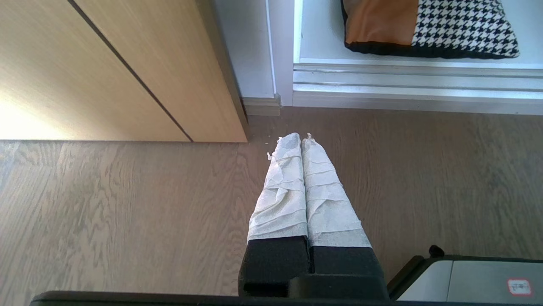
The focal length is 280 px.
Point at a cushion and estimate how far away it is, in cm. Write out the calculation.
Location: (429, 25)
Edge pixels: (344, 29), (513, 29)
Size in the image = 513 - 344 = 169 px
Real size ~ 40.0 cm
Depth = focal length * real size / size in the image = 280 * 40.0 / 169 = 66.3 cm
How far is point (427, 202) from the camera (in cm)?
72.3
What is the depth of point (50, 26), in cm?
38.1
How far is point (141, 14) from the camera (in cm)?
35.5
